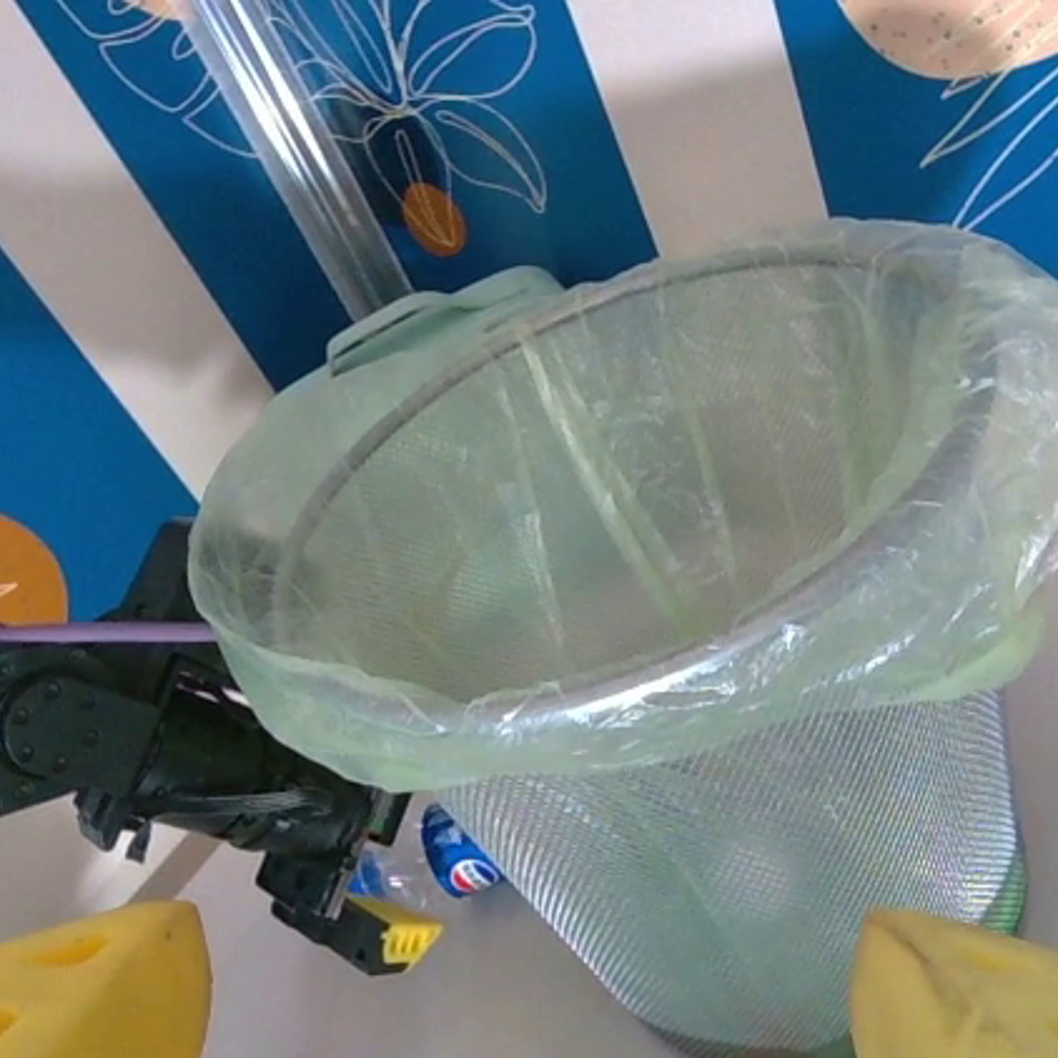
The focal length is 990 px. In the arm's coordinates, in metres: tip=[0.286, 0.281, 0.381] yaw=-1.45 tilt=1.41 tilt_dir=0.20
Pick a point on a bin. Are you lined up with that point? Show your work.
Bin: at (723, 630)
Spot straight below the gripper: below the image
Error right in the image ≈ 0.016 m
Error up in the image ≈ 0.137 m
Image right, in the arm's axes = (cos(yaw), sin(yaw)) = (cos(-1.45), sin(-1.45)) = (0.121, -0.993)
Image up, in the arm's axes = (-sin(yaw), cos(yaw)) = (0.993, 0.121)
Move = error right * image right + error up * image up = 0.016 * (0.121, -0.993) + 0.137 * (0.993, 0.121) = (0.138, 0.001) m
New position = tip + move = (0.286, 0.281) + (0.138, 0.001) = (0.424, 0.282) m
Distance to move = sqrt(0.138^2 + 0.001^2) = 0.138 m
Lined up (within 0.02 m)? 0.138 >= 0.02, so no
